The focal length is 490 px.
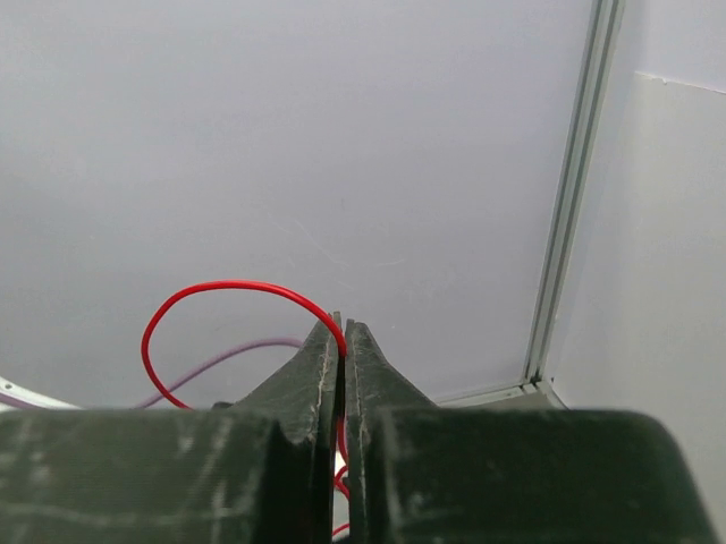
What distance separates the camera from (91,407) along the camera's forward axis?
83.3 cm

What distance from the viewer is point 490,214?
0.832 m

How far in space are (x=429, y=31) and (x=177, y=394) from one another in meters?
0.717

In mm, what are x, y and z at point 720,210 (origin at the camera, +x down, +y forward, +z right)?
(-74, 591, 428)

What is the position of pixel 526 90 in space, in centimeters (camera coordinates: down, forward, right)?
(-27.3, 73.9, 24.5)

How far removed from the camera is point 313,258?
31.26 inches

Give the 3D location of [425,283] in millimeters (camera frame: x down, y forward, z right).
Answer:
(21, 869, 110)

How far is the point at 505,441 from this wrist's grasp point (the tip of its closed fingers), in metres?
0.117

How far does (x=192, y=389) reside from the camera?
864 millimetres

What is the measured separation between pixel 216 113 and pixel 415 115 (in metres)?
0.282

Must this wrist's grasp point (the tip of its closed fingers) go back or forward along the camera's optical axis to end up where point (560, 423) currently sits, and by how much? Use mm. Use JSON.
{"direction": "back", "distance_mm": 115}

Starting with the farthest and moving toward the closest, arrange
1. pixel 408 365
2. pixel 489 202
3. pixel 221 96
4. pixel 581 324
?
pixel 408 365, pixel 581 324, pixel 489 202, pixel 221 96

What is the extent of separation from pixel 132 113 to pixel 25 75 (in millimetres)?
123

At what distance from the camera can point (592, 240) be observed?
819mm

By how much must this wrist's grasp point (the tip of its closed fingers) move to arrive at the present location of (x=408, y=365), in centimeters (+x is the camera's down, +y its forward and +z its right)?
(16.4, 80.4, 9.5)

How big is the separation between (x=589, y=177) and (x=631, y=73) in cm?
16.9

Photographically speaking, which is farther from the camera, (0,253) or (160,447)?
(0,253)

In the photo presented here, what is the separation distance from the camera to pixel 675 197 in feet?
2.129

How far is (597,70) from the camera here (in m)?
0.726

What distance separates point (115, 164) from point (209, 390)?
426 mm

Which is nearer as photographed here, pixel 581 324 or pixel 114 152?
pixel 114 152

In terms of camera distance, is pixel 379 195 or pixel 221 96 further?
pixel 379 195

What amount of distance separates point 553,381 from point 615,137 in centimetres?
49.2

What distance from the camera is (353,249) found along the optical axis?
0.803 meters

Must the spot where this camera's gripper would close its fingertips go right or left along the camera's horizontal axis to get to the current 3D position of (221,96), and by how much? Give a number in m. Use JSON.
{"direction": "left", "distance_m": 0.181}

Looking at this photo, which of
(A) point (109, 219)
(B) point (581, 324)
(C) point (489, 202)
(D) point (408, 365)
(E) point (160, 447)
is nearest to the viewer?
(E) point (160, 447)

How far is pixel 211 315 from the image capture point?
0.802 m
